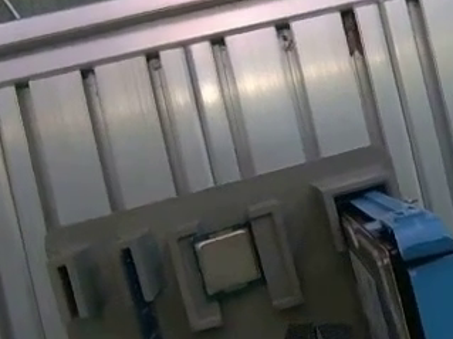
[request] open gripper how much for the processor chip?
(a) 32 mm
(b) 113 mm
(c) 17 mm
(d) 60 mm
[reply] a
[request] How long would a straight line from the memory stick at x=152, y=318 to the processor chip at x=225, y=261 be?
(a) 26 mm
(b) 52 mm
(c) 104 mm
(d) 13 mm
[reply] b
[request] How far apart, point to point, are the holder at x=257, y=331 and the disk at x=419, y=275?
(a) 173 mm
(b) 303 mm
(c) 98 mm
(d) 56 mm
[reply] a
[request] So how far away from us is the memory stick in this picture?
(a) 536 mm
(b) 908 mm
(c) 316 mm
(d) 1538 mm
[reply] c
